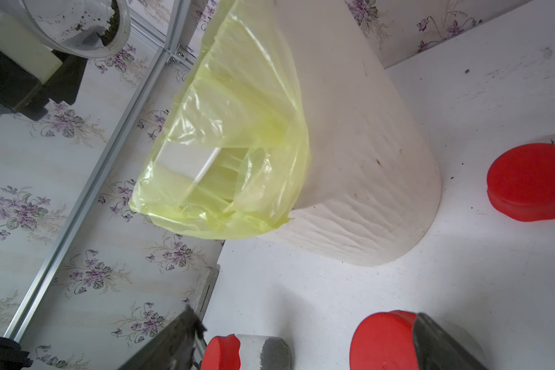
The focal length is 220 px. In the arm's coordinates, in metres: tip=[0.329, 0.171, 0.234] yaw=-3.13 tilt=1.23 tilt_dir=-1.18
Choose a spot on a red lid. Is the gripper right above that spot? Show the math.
Red lid: at (537, 177)
Going straight down, the gripper lands at: (467, 350)
Offset right in the image ≈ 0.112 m
Offset up in the image ≈ 0.125 m
Image right, in the arm's axes = (cos(yaw), sin(yaw)) = (cos(-3.13), sin(-3.13)) = (-1.000, -0.012)
Image up, in the arm's axes = (-sin(yaw), cos(yaw)) = (0.012, -1.000)
Move = offset right × image right + offset up × image up = 0.112 × (-1.000, -0.012) + 0.125 × (0.012, -1.000) = (-0.111, -0.126) m
Target = tip + move = (0.329, 0.171) + (-0.111, -0.126) = (0.218, 0.045) m
Length of the move = √((-0.111)² + (-0.126)²) = 0.168 m
Lined up (within 0.02 m)? 0.168 ≥ 0.02, so no
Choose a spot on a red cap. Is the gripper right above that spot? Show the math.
Red cap: at (384, 367)
Going straight down, the gripper lands at: (467, 350)
Offset right in the image ≈ -0.021 m
Offset up in the image ≈ -0.014 m
Image right, in the arm's axes = (cos(yaw), sin(yaw)) = (cos(-3.13), sin(-3.13)) = (-1.000, -0.012)
Image up, in the arm's axes = (-sin(yaw), cos(yaw)) = (0.012, -1.000)
Move = offset right × image right + offset up × image up = -0.021 × (-1.000, -0.012) + (-0.014) × (0.012, -1.000) = (0.021, 0.014) m
Target = tip + move = (0.329, 0.171) + (0.021, 0.014) = (0.350, 0.185) m
Length of the move = √(0.021² + 0.014²) = 0.025 m
Lined up (within 0.02 m)? 0.025 ≥ 0.02, so no
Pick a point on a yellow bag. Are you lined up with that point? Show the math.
Yellow bag: at (236, 108)
Going straight down, the gripper lands at: (467, 350)
Offset right in the image ≈ 0.001 m
Offset up in the image ≈ 0.091 m
Image right, in the arm's axes = (cos(yaw), sin(yaw)) = (cos(-3.13), sin(-3.13)) = (-1.000, -0.012)
Image up, in the arm's axes = (-sin(yaw), cos(yaw)) = (0.012, -1.000)
Move = offset right × image right + offset up × image up = 0.001 × (-1.000, -0.012) + 0.091 × (0.012, -1.000) = (0.000, -0.091) m
Target = tip + move = (0.329, 0.171) + (0.000, -0.091) = (0.329, 0.080) m
Length of the move = √(0.000² + (-0.091)²) = 0.091 m
Lined up (within 0.02 m)? 0.091 ≥ 0.02, so no
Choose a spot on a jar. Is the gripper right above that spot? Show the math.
Jar: at (247, 363)
Going straight down, the gripper lands at: (467, 350)
Offset right in the image ≈ -0.262 m
Offset up in the image ≈ -0.011 m
Image right, in the arm's axes = (cos(yaw), sin(yaw)) = (cos(-3.13), sin(-3.13)) = (-1.000, -0.012)
Image up, in the arm's axes = (-sin(yaw), cos(yaw)) = (0.012, -1.000)
Move = offset right × image right + offset up × image up = -0.262 × (-1.000, -0.012) + (-0.011) × (0.012, -1.000) = (0.262, 0.014) m
Target = tip + move = (0.329, 0.171) + (0.262, 0.014) = (0.591, 0.185) m
Length of the move = √(0.262² + 0.014²) = 0.262 m
Lined up (within 0.02 m)? 0.262 ≥ 0.02, so no
